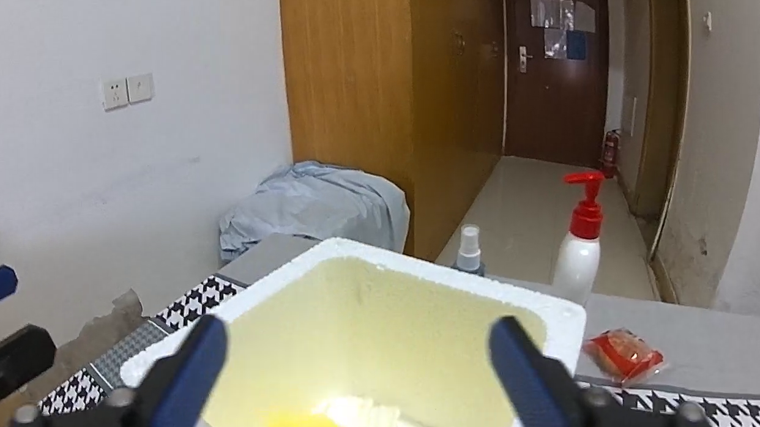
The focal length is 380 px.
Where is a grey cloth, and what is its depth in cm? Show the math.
Location: (311, 199)
Endpoints: (227, 213), (406, 203)
Apparent size = √((406 − 227)² + (213 − 203)²) = 179 px
Physical size ≈ 68.4 cm
Distance = focal length × physical size / apparent size = 380 × 68.4 / 179 = 145.2 cm
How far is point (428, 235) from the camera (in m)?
1.735
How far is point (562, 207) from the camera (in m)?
2.432
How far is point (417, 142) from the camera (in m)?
1.436
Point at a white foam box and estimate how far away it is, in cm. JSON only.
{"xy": [351, 323], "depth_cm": 26.4}
